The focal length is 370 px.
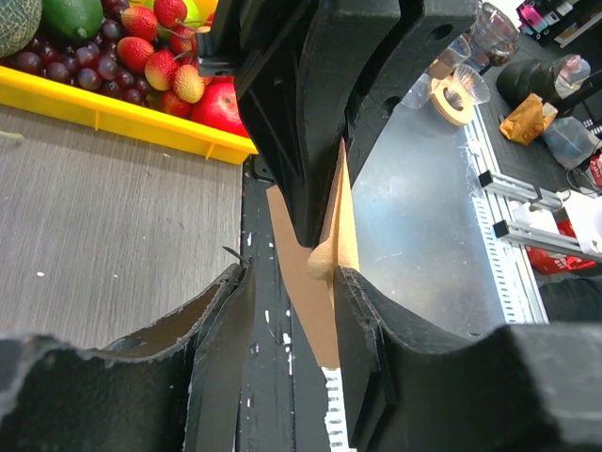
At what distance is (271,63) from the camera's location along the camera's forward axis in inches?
5.17

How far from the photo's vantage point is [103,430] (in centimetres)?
4.1

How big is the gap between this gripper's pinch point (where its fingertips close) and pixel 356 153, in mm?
55

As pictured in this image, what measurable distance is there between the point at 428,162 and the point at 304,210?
23.15 inches

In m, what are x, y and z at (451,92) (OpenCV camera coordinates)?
(0.319, -0.287, 0.780)

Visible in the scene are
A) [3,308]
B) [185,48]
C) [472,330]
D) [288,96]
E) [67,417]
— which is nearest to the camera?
[67,417]

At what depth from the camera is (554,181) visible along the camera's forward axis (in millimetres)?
2894

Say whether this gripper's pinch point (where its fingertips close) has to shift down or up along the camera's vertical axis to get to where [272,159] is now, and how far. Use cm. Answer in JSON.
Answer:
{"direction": "up", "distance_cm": 5.2}

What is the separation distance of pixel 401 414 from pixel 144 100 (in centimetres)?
43.8

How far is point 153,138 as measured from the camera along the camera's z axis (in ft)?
1.399

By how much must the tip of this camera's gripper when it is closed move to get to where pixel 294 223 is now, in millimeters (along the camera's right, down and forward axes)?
(0, -20, 35)

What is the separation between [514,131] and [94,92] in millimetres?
3068

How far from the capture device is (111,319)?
0.344m

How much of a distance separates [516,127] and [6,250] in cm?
316.9

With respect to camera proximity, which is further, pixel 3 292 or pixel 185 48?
pixel 185 48

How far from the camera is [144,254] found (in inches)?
15.06

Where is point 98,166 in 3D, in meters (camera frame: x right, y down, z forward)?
(-0.221, -0.067, 0.397)

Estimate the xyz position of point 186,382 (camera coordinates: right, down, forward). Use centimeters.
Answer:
(-1.9, 2.5, 6.0)

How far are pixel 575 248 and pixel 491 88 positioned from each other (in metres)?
2.744

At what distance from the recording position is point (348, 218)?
0.156m

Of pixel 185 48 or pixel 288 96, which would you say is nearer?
pixel 288 96

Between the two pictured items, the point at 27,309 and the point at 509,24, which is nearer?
the point at 27,309

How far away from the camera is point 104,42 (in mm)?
412

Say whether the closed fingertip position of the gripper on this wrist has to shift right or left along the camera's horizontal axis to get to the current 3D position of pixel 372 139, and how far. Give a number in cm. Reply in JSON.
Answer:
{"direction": "right", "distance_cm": 3.2}

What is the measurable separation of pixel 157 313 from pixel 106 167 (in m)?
0.170

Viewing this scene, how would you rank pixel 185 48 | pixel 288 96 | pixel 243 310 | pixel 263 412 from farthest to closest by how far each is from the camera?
pixel 185 48 > pixel 263 412 > pixel 288 96 > pixel 243 310

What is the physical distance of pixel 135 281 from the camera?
368 mm
